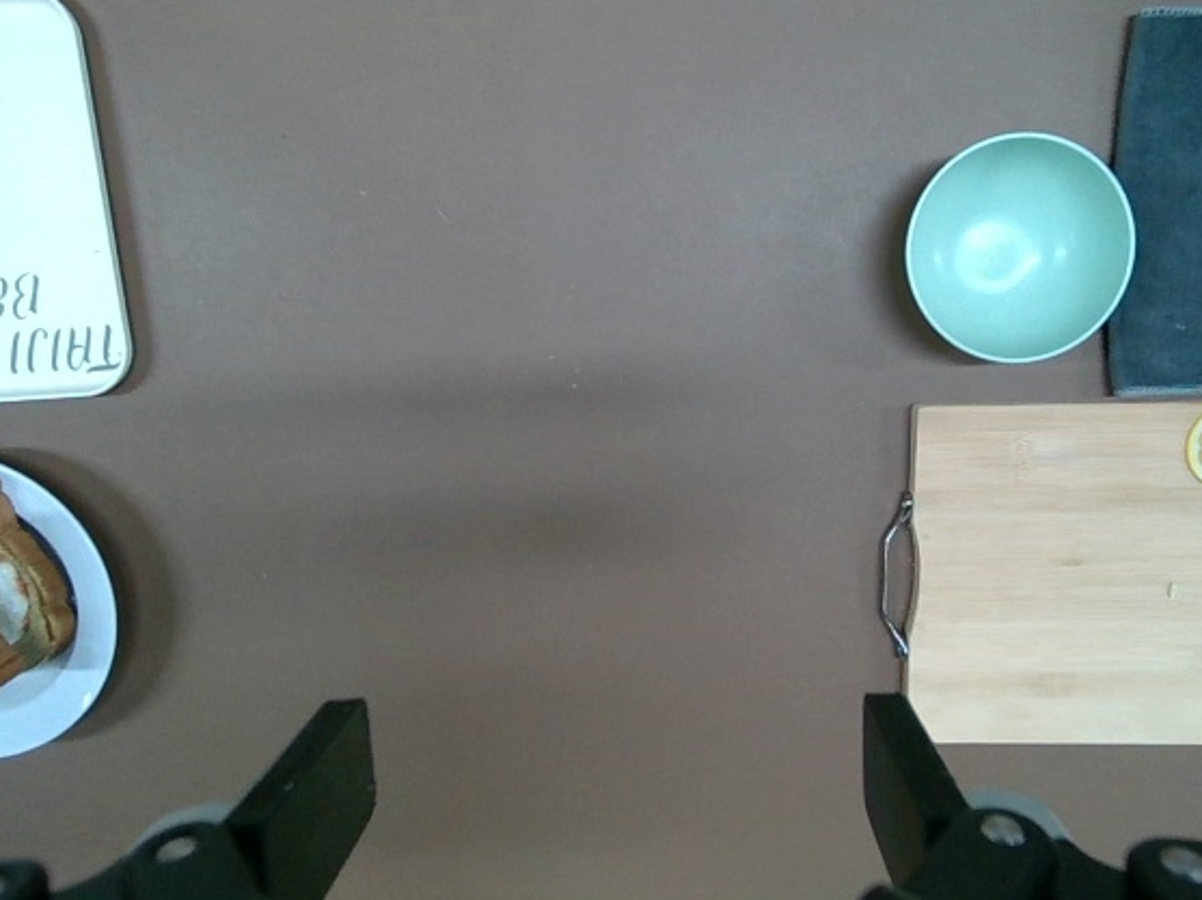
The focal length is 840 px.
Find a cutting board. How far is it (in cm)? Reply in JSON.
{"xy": [1093, 601], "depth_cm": 55.9}
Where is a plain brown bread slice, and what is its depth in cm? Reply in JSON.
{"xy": [5, 540], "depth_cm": 55.1}
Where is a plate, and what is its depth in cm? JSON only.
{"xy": [48, 698], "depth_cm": 58.1}
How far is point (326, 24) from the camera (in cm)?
53.4
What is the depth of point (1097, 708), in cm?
57.0
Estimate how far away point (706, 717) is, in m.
0.592
